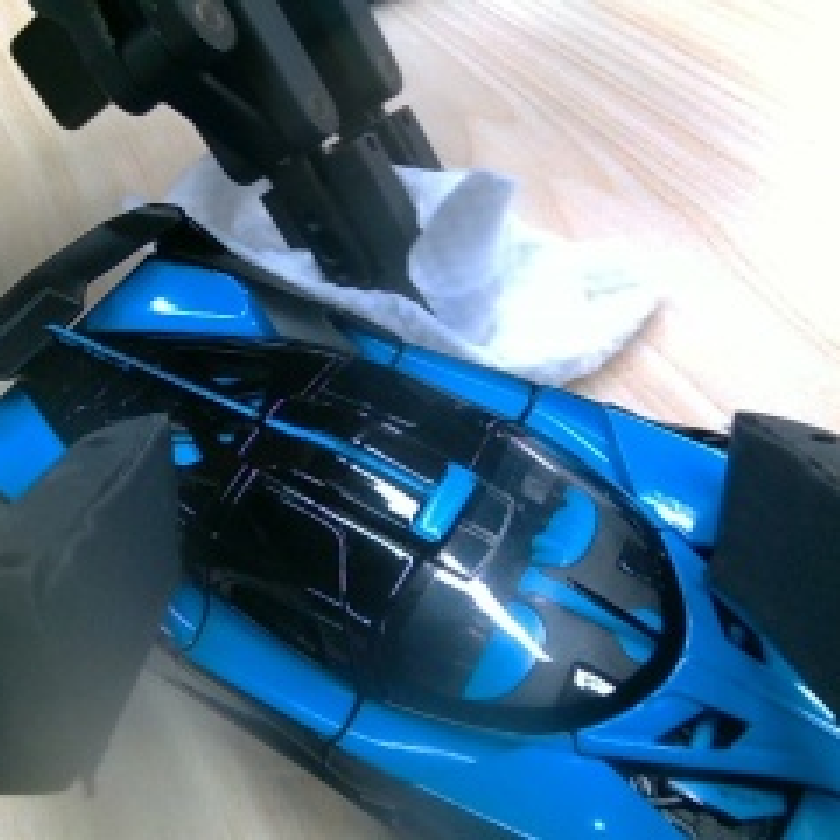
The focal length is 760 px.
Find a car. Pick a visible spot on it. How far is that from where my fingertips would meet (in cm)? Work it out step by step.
Where the fingertips would meet: pixel (440, 463), depth: about 11.2 cm
Car: pixel (449, 621), depth: about 9.6 cm
Forward = object depth - fingertip depth = 9.6 - 11.2 = -1.6 cm
Right of the fingertips: about 0.0 cm
Down from the fingertips: about 1.9 cm
Straight-line distance = sqrt(forward^2 + right^2 + down^2) = sqrt((-1.6)^2 + 0.0^2 + 1.9^2) = 2.5 cm
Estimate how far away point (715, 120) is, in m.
0.200
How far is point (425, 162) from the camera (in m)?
0.144
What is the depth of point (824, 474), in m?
0.072
